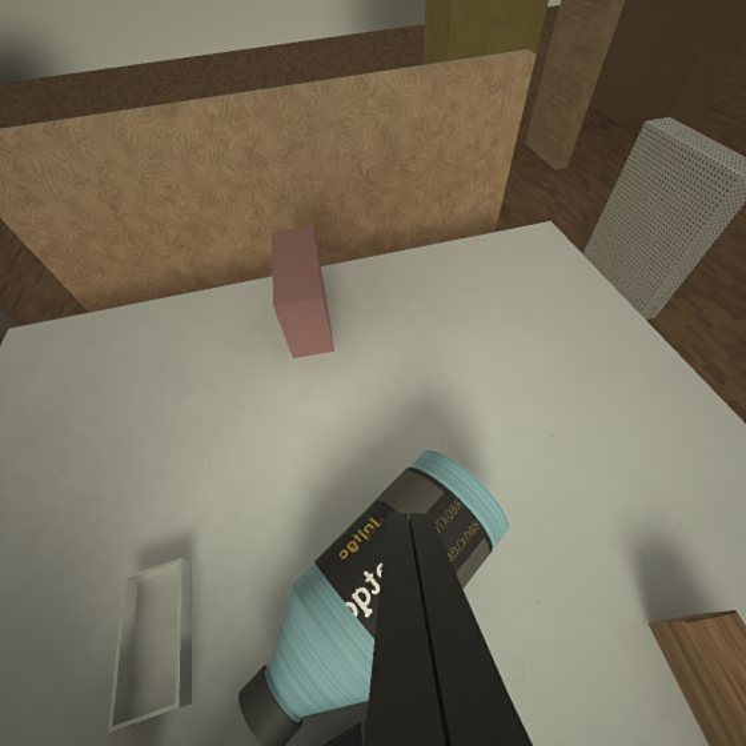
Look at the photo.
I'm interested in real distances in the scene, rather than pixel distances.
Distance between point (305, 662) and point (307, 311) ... 0.221 m
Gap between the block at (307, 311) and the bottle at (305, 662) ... 0.136 m
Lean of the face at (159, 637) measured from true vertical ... 90 degrees
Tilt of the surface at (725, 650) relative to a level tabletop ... 0 degrees
